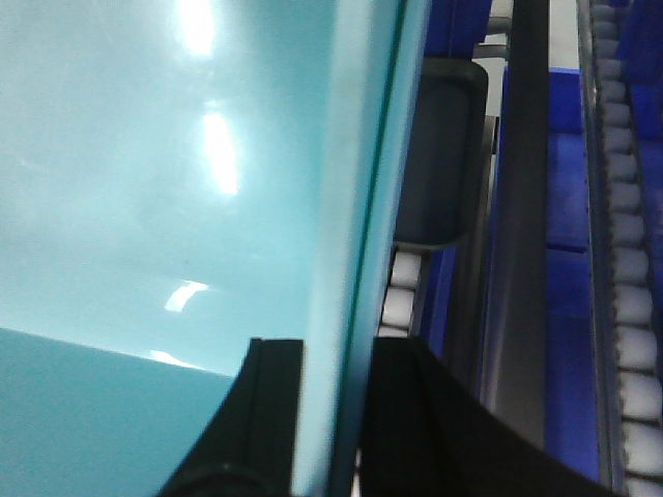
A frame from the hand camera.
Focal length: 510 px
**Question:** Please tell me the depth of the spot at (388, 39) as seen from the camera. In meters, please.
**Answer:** 0.076 meters

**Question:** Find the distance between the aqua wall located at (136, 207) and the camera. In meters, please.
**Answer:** 0.200 meters

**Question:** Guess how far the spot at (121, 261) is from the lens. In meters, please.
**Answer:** 0.208 meters

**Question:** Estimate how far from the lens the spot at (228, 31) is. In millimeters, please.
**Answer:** 173 millimeters

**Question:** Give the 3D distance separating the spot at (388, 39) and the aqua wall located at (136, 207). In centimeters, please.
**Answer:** 15.0 centimeters

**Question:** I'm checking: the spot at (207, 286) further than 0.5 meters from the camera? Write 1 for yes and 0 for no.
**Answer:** 0

